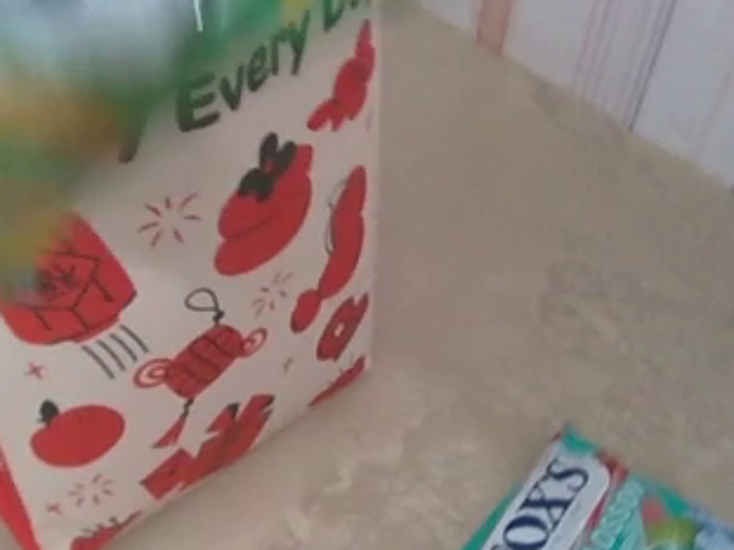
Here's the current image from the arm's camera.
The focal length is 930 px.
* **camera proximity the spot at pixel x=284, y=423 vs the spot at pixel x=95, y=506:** the spot at pixel x=95, y=506
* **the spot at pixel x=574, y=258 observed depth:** 60 centimeters
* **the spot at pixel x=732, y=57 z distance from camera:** 61 centimeters
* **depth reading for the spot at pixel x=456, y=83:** 73 centimeters
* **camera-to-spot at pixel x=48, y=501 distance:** 38 centimeters
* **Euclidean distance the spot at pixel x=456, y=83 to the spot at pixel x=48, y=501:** 47 centimeters
